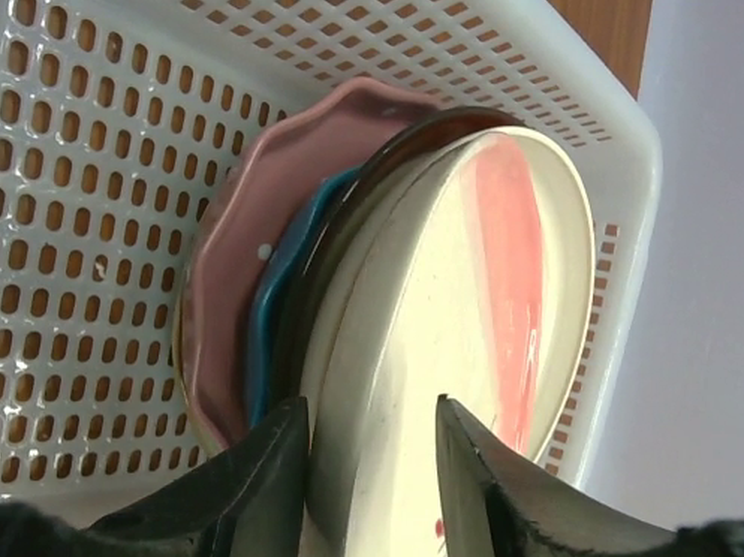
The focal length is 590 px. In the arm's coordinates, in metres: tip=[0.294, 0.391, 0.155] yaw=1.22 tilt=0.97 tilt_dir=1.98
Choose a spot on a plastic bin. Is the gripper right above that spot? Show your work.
Plastic bin: pixel (74, 111)
Going straight down, the gripper lands at: (297, 382)
Offset right in the image ~ -0.015 m
Offset up in the image ~ 0.080 m
Image right, in the arm's axes = (cos(yaw), sin(yaw)) = (cos(1.22), sin(1.22)) = (0.344, 0.939)
Image up, in the arm's axes = (-sin(yaw), cos(yaw)) = (-0.939, 0.344)
Move = offset right * image right + offset up * image up = -0.015 * (0.344, 0.939) + 0.080 * (-0.939, 0.344) = (-0.080, 0.013) m
Goal = tip + move = (0.294, 0.391) + (-0.080, 0.013) = (0.214, 0.404) m
Distance to move = sqrt((-0.080)**2 + 0.013**2) = 0.081 m
Lined up (within 0.02 m)? 0.081 >= 0.02, so no
